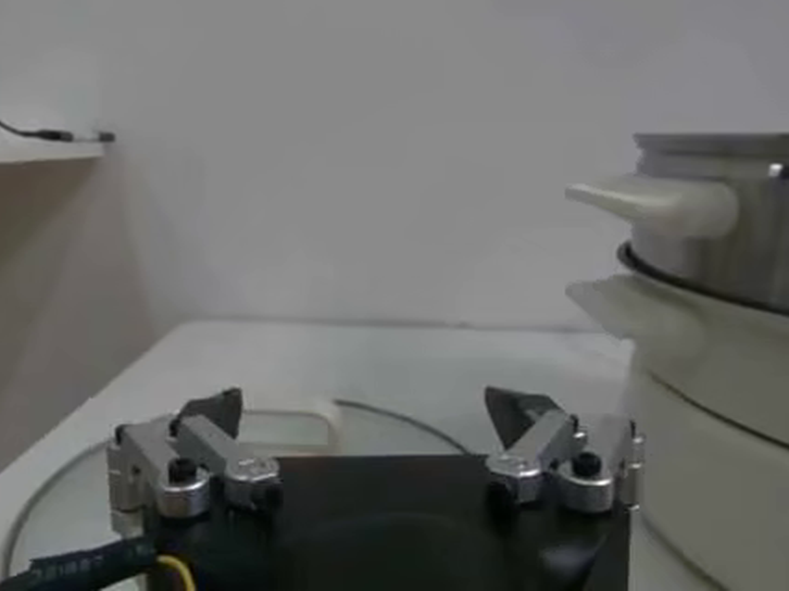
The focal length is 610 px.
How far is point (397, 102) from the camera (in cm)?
65.9
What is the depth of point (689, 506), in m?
0.290
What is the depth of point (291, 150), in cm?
68.3
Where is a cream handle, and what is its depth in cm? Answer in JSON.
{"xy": [684, 208], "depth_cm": 26.1}
